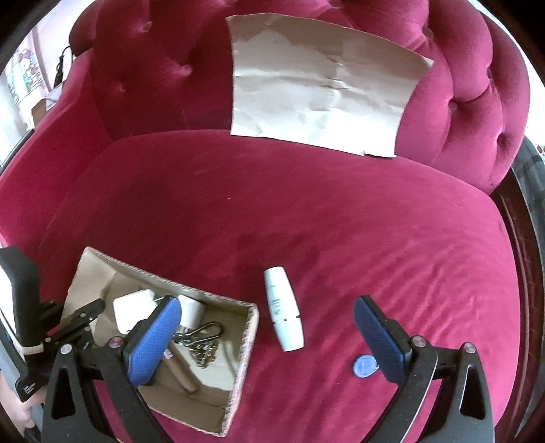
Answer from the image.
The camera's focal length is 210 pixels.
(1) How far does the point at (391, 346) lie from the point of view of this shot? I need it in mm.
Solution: Depth: 66 mm.
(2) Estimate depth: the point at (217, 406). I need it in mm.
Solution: Close to 160 mm.
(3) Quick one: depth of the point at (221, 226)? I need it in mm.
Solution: Close to 262 mm.
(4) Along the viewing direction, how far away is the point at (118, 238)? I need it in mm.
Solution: It's roughly 254 mm from the lens.
